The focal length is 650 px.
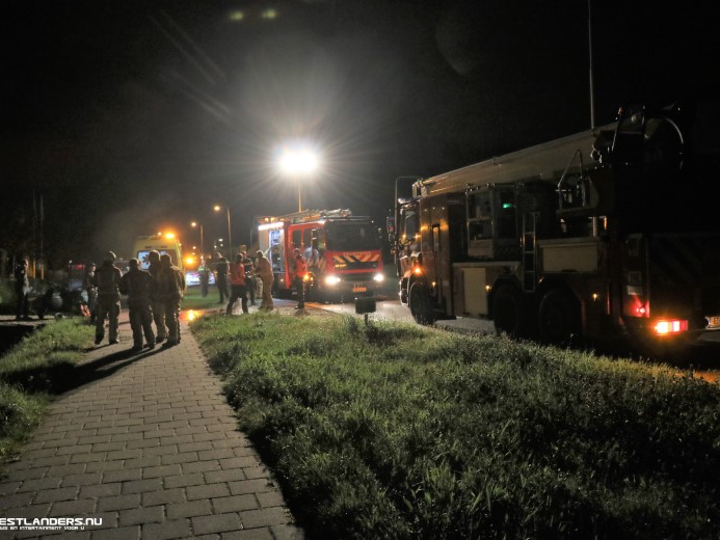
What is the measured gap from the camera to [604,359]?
848 cm

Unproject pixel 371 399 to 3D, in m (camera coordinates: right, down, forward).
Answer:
(0.11, 1.25, 6.31)

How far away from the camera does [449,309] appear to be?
14511 millimetres

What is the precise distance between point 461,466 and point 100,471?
2.71m

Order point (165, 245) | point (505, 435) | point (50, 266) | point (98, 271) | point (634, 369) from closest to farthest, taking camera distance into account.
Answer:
point (505, 435)
point (634, 369)
point (98, 271)
point (165, 245)
point (50, 266)

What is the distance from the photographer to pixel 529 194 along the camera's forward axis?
11.7 metres

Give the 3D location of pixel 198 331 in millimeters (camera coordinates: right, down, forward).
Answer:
(-3549, 1362, 14239)

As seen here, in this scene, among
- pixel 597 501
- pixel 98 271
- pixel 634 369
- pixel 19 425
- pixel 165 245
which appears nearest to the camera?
pixel 597 501

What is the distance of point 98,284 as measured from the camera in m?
12.8

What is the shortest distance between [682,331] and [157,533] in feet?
25.8

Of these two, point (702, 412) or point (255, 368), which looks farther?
point (255, 368)

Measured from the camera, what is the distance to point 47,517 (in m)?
4.04

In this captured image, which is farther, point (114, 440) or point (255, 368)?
point (255, 368)

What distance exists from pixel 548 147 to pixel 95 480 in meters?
10.0

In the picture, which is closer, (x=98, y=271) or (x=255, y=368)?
(x=255, y=368)

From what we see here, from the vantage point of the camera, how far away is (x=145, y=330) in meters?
12.0

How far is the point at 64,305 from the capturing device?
810 inches

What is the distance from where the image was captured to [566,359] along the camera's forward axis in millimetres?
8228

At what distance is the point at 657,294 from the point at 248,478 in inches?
263

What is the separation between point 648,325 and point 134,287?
867 centimetres

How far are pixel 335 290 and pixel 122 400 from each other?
16117 mm

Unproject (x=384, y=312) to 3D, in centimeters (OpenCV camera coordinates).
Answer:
(75, 127, 1970)

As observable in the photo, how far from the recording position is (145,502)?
4272 millimetres
